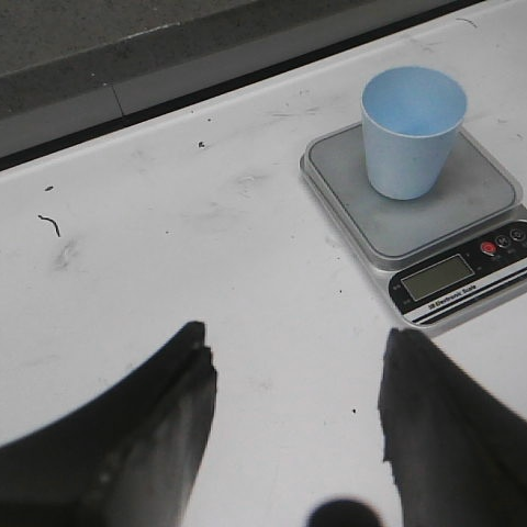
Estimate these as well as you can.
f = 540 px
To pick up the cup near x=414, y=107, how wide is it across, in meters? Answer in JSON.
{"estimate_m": 0.066}
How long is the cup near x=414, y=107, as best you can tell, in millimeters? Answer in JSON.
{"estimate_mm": 100}
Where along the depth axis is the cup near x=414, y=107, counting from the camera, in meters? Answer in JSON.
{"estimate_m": 0.424}
